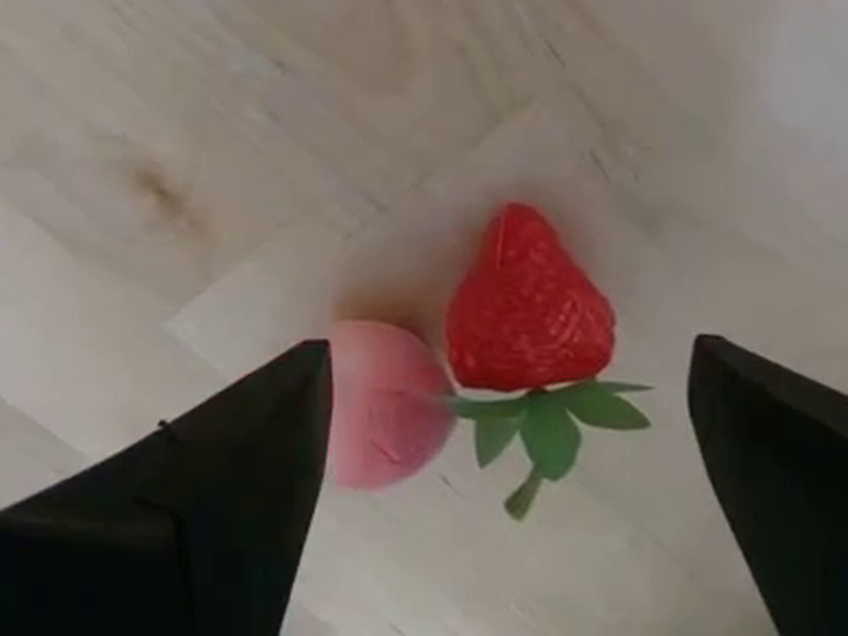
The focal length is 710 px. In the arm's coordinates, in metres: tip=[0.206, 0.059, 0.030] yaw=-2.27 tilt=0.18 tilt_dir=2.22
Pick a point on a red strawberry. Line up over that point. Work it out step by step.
Red strawberry: pixel (532, 320)
Going straight down, the gripper lands at: (501, 258)
Error right in the picture ~ 0.006 m
Error up in the picture ~ -0.009 m
Picture right, in the arm's axes = (cos(yaw), sin(yaw)) = (cos(-2.27), sin(-2.27)) = (-0.644, -0.765)
Picture up, in the arm's axes = (-sin(yaw), cos(yaw)) = (0.765, -0.644)
Move = error right * picture right + error up * picture up = 0.006 * (-0.644, -0.765) + (-0.009) * (0.765, -0.644) = (-0.011, 0.001) m
Goal = tip + move = (0.206, 0.059) + (-0.011, 0.001) = (0.195, 0.060) m
Length of the move = sqrt((-0.011)**2 + 0.001**2) = 0.011 m
Lined up already (within 0.02 m)? 0.011 < 0.02, so yes
